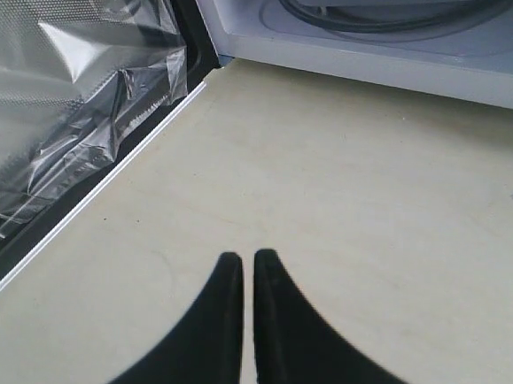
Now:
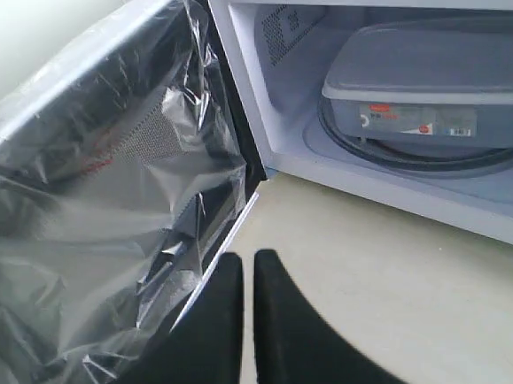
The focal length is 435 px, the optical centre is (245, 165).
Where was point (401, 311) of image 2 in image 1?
[362, 182]
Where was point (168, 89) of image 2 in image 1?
out of view
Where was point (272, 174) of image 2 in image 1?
[227, 62]
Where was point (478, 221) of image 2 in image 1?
[445, 82]
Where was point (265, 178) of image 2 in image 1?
[218, 66]
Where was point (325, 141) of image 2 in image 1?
[283, 17]
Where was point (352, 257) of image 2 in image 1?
[312, 137]
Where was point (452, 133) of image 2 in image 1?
out of view
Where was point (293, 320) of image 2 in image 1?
on the gripper
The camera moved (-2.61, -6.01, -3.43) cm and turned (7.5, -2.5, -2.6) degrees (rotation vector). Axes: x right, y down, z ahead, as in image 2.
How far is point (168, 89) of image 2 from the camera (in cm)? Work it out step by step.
Match in image 1: out of view, so can't triangulate
Depth by eye ≈ 38.8 cm
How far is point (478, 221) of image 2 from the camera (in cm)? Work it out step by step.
Match in image 1: (445, 82)
Lens distortion: small
Corrected for the turn = (445, 82) rotated by (-7.5, 2.5, 2.6) degrees = (468, 148)
Parallax in y = 148 − 221 = -73 px
Pixels from centre = 148 − 165 = -17 px
Depth = (focal length × move down − pixels from centre × move ahead) / parallax = (435 × (-6.01) − (-17) × (-3.43)) / (-73) = (-2614.35 − 58.31) / (-73) = -2672.66 / (-73) = 36.6 cm
